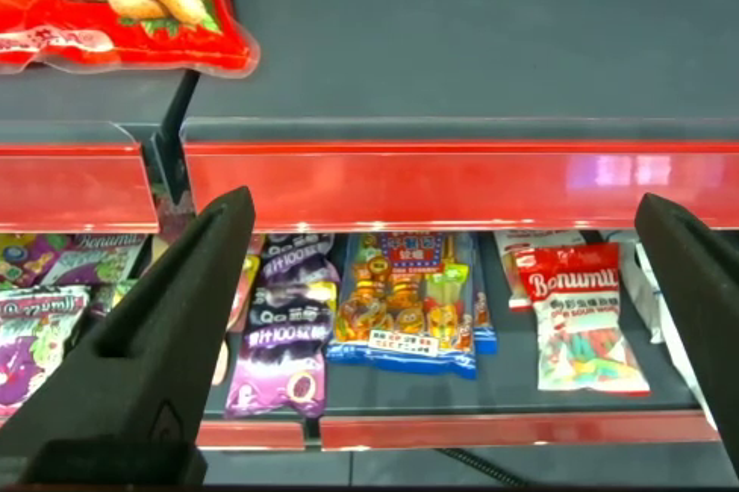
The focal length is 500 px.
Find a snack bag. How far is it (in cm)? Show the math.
Location: (568, 273)
Endpoints: (569, 247), (593, 387)
Size in pixels = √((593 - 569)² + (387 - 247)²) = 142 px
True size ≈ 16.5 cm
Depth = focal length · true size / size in pixels = 500 · 16.5 / 142 = 58.1 cm
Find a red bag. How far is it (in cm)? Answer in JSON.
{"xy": [100, 9], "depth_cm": 21.3}
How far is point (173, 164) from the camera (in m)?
0.209
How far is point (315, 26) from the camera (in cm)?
24.5
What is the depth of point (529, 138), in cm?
20.5
